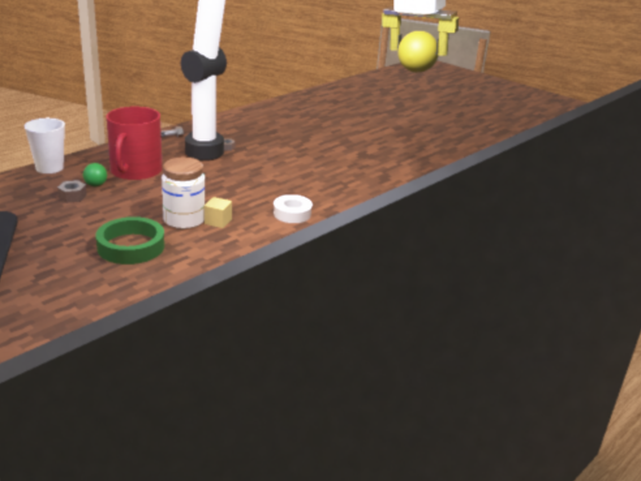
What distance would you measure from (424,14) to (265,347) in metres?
0.519

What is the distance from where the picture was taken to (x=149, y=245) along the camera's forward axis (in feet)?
3.311

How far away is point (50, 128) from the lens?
4.114 feet

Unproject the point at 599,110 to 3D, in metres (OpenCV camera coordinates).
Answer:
(0.411, -0.193, 1.104)

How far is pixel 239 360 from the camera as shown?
687 millimetres

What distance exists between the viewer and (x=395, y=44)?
103.6 cm

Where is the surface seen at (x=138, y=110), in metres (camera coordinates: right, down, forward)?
(-0.322, -0.231, 1.271)

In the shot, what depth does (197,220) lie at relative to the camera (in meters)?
1.103

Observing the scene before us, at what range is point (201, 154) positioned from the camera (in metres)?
1.319

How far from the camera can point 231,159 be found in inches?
52.89

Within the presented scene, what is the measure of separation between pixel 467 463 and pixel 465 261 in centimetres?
49.0

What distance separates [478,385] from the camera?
1.184m

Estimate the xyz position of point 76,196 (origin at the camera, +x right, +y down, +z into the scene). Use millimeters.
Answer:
(-394, -71, 1152)

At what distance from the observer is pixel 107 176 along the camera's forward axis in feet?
4.090
